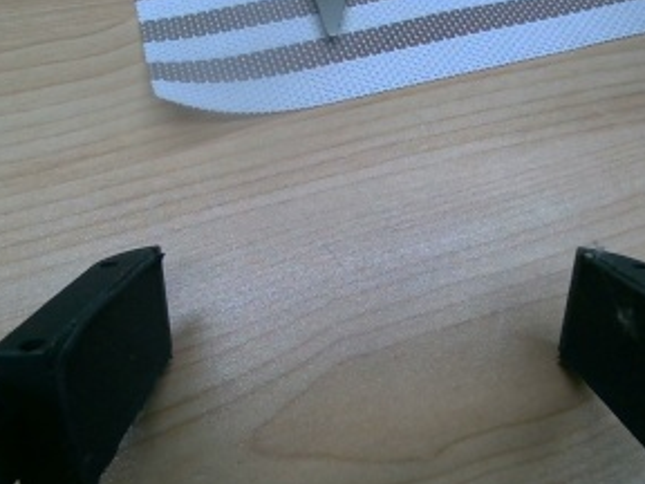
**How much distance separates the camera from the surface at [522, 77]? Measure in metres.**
0.140 metres.

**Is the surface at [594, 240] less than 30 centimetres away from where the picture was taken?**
Yep.

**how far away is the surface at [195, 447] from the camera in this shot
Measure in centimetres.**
9.2 centimetres.

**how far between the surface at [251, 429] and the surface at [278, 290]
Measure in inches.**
1.2 inches.

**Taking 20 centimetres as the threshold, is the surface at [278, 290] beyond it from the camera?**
Nope.

